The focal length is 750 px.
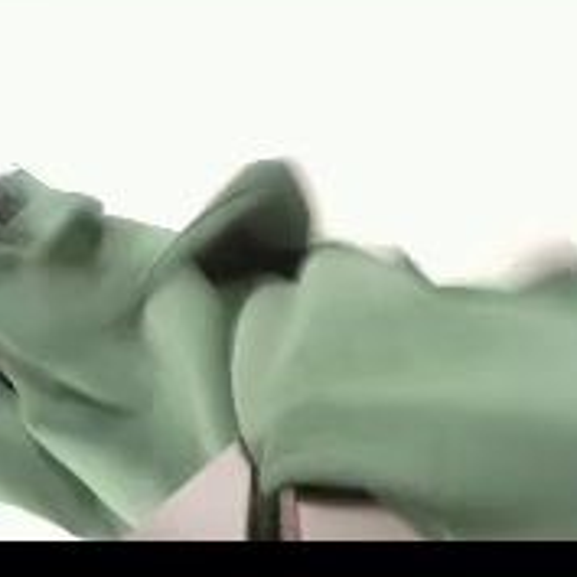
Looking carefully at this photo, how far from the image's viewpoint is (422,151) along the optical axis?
1.286 ft

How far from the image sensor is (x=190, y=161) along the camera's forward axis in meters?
0.485

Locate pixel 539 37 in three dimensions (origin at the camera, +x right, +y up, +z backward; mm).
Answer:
(117, 117, -357)

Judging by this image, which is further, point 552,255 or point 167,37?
point 167,37

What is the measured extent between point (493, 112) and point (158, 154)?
22.9 cm

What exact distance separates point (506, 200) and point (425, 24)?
0.103 m

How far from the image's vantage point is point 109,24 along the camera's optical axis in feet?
1.757

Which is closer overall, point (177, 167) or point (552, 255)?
point (552, 255)

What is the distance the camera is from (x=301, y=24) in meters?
0.437

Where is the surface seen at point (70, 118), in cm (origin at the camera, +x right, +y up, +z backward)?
(-16.3, 12.7, -55.7)

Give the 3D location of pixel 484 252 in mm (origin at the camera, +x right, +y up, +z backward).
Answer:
(96, 18, -372)

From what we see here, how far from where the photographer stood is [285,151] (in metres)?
0.442

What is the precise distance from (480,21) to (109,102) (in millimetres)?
273

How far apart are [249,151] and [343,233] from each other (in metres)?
0.086

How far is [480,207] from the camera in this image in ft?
1.224

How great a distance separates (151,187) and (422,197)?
0.198 metres

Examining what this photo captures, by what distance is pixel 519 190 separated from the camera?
362 millimetres

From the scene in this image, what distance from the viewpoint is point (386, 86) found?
40.5 centimetres

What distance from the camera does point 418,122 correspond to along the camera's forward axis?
393 mm

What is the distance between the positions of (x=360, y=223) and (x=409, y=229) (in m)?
0.029
